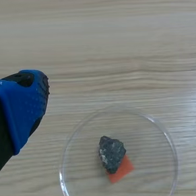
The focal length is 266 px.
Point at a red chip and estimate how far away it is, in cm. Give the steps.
Location: (122, 171)
Edge pixels: (112, 182), (130, 160)
Apparent size = √((130 − 112)² + (182 − 160)²) = 28 px
True size ≈ 2.2 cm
Distance from the camera = focal length × true size ÷ apparent size = 266 × 2.2 ÷ 28 = 20.9 cm
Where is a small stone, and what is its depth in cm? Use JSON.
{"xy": [111, 153], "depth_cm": 19.8}
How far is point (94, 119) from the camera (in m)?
0.231
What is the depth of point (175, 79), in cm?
24.3
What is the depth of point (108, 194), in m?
0.203
